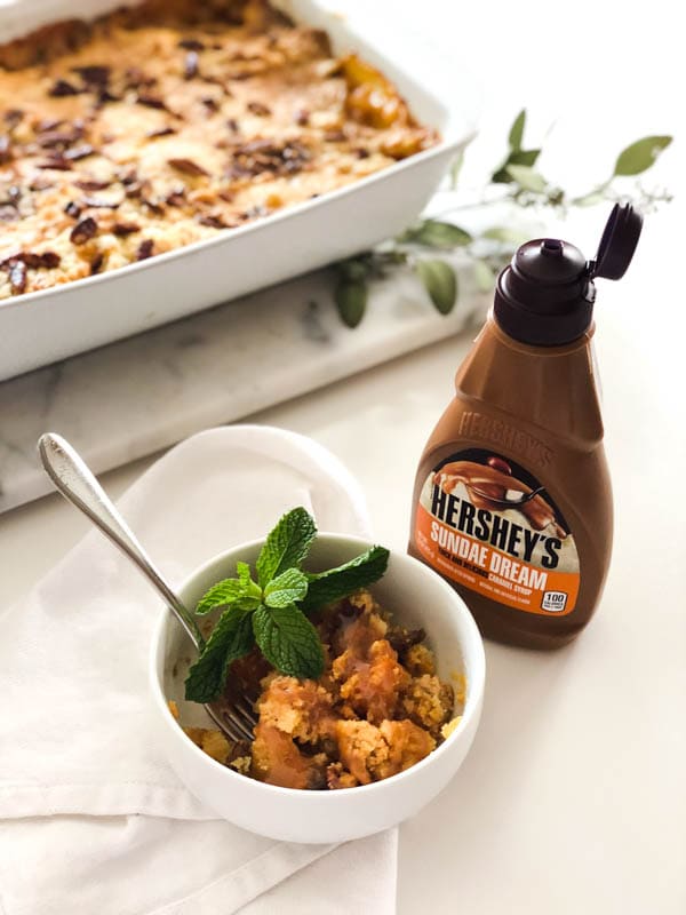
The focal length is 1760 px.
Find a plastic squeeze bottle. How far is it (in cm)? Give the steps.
Location: (528, 452)
Endpoints: (501, 641), (556, 239)
Size in pixels = √((556 − 501)² + (641 − 239)²) = 406 px
Physical size ≈ 14.2 cm
Distance from the camera = focal length × physical size / size in pixels = 1760 × 14.2 / 406 = 61.6 cm
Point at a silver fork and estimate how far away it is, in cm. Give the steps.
Location: (129, 544)
Endpoints: (47, 432), (250, 739)
Size in pixels = √((250 − 47)² + (739 − 432)²) = 368 px
Physical size ≈ 13.4 cm
Distance from the camera = focal length × physical size / size in pixels = 1760 × 13.4 / 368 = 64.1 cm
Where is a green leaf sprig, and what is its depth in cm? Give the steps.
Location: (495, 237)
Endpoints: (335, 299), (669, 136)
Size in pixels = √((669 − 335)² + (299 − 136)²) = 372 px
Physical size ≈ 17.7 cm
Distance from the camera = focal length × physical size / size in pixels = 1760 × 17.7 / 372 = 83.7 cm
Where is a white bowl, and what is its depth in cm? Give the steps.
Location: (340, 804)
Endpoints: (180, 777), (479, 635)
Size in pixels = √((479 − 180)² + (777 − 635)²) = 331 px
Physical size ≈ 11.0 cm
Distance from the camera = focal length × physical size / size in pixels = 1760 × 11.0 / 331 = 58.5 cm
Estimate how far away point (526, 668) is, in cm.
67.0
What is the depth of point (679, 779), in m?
0.639
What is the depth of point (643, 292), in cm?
86.4
